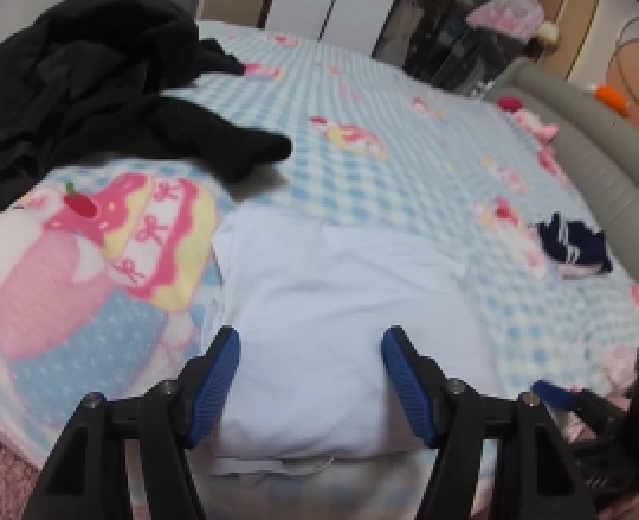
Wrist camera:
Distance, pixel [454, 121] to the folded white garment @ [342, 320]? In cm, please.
92.2 cm

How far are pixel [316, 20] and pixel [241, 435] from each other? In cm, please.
211.2 cm

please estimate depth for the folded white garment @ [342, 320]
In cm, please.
12.6 cm

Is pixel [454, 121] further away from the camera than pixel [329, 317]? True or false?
true

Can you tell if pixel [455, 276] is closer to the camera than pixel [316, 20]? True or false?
true

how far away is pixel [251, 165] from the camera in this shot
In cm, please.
20.6 cm

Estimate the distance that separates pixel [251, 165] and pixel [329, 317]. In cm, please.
14.1 cm

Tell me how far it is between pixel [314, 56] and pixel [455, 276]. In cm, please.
98.5 cm

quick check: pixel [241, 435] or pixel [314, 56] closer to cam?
pixel [241, 435]

